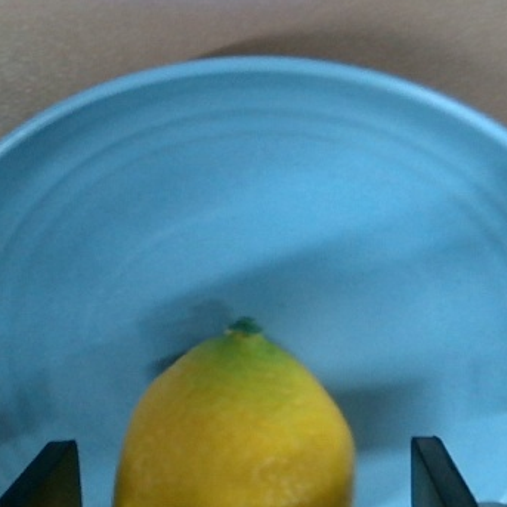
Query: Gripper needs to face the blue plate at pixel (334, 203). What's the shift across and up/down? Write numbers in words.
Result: right by two centimetres, then up by seven centimetres
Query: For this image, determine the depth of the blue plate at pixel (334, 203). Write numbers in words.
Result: fifteen centimetres
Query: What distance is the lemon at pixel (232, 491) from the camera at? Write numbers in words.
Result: twelve centimetres
